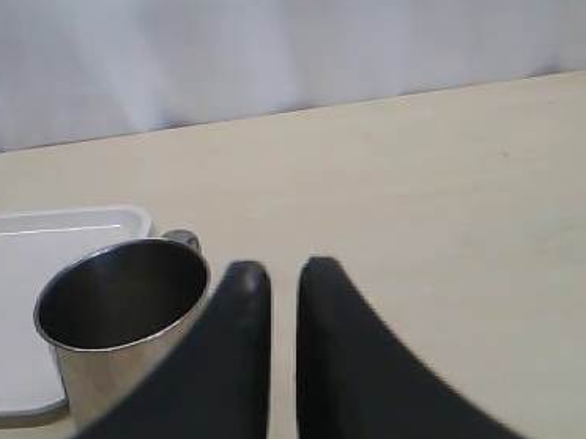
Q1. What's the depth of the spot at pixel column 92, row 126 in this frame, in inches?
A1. about 28.3 in

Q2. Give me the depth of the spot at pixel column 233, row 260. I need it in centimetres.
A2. about 52.2 cm

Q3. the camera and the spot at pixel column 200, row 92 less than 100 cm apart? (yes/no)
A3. yes

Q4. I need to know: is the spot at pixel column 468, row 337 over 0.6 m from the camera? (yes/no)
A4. no

